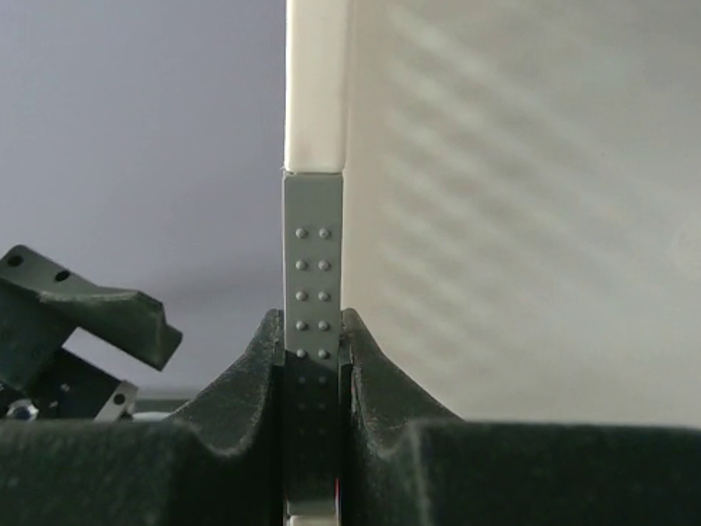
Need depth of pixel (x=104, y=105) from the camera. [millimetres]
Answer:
around 566 mm
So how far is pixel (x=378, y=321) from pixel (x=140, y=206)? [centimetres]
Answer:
around 51.2 cm
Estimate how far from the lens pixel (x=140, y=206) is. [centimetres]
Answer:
around 63.7 cm
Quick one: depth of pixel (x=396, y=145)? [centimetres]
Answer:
around 18.3 cm
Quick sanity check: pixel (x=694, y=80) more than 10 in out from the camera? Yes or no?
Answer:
no
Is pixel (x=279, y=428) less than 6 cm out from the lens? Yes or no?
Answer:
no
